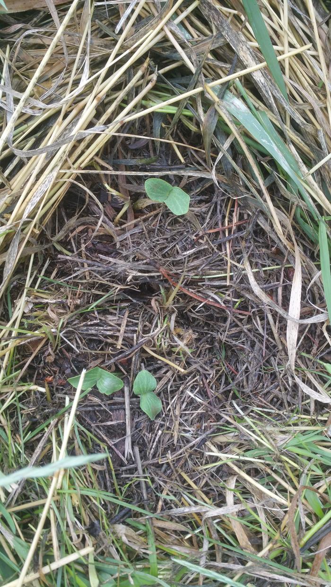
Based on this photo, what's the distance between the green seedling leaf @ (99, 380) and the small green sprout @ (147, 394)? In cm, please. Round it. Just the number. 6
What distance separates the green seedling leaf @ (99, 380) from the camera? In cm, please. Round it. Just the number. 56
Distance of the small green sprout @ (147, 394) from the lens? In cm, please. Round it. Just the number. 57
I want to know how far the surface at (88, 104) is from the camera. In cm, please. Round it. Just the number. 57
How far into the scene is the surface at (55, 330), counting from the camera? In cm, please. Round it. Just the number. 58
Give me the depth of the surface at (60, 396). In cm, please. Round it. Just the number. 58
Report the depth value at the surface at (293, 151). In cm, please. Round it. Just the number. 58
